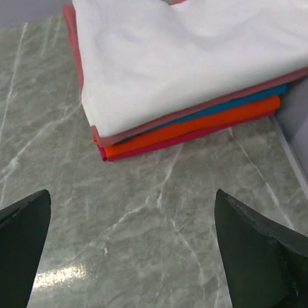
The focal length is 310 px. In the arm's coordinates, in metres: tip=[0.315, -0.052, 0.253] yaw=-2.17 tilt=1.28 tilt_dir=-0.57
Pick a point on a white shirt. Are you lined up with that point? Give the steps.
White shirt: pixel (198, 46)
Going straight down, the gripper lands at: (161, 256)
Offset right in the picture: about 0.052 m
Offset up in the picture: about 0.201 m
Picture right, in the arm's axes = (cos(yaw), sin(yaw)) = (cos(-2.17), sin(-2.17)) = (-0.564, -0.826)
Picture up, in the arm's axes = (-sin(yaw), cos(yaw)) = (0.826, -0.564)
Move = offset right * picture right + offset up * picture up = 0.052 * (-0.564, -0.826) + 0.201 * (0.826, -0.564) = (0.137, -0.156) m
Goal = tip + move = (0.315, -0.052) + (0.137, -0.156) = (0.452, -0.208) m
Length of the move = sqrt(0.137^2 + (-0.156)^2) = 0.208 m
Lined up (within 0.02 m)? 0.208 >= 0.02, so no
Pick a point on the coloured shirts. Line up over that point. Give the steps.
Coloured shirts: pixel (198, 126)
Going straight down, the gripper lands at: (161, 256)
Offset right in the picture: about 0.052 m
Offset up in the picture: about 0.154 m
Picture right, in the arm's axes = (cos(yaw), sin(yaw)) = (cos(-2.17), sin(-2.17)) = (-0.564, -0.826)
Picture up, in the arm's axes = (-sin(yaw), cos(yaw)) = (0.826, -0.564)
Move = offset right * picture right + offset up * picture up = 0.052 * (-0.564, -0.826) + 0.154 * (0.826, -0.564) = (0.098, -0.130) m
Goal = tip + move = (0.315, -0.052) + (0.098, -0.130) = (0.413, -0.182) m
Length of the move = sqrt(0.098^2 + (-0.130)^2) = 0.163 m
Lined up before moving (within 0.02 m)? 0.163 >= 0.02, so no
